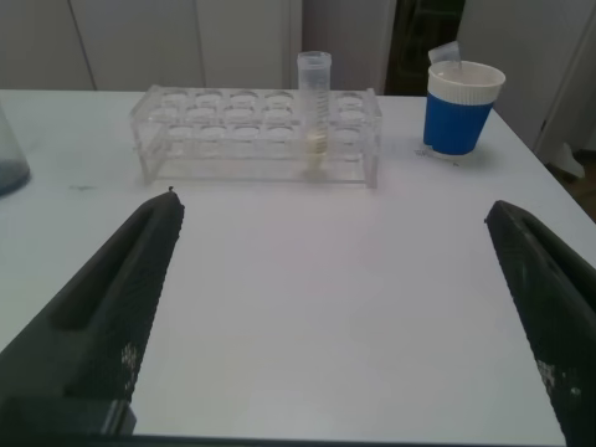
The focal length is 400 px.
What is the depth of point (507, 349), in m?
0.269
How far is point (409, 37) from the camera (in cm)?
264.6
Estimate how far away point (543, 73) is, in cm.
141.8
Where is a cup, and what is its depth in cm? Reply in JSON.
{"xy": [466, 82], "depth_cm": 43.3}
